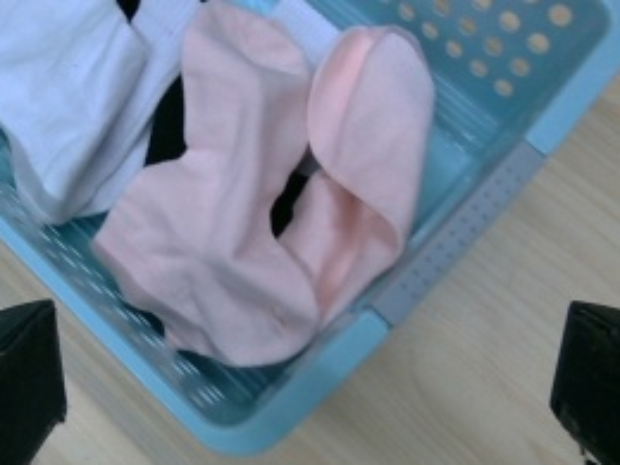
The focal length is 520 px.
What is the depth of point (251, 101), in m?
0.207
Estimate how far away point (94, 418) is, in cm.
24.2
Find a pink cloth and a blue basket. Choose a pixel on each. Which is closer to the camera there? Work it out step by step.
Pink cloth: at (242, 292), depth: about 19.8 cm
Blue basket: at (528, 56), depth: about 21.9 cm
Comparison: 19.8 < 21.9
Answer: pink cloth
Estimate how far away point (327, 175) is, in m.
0.231
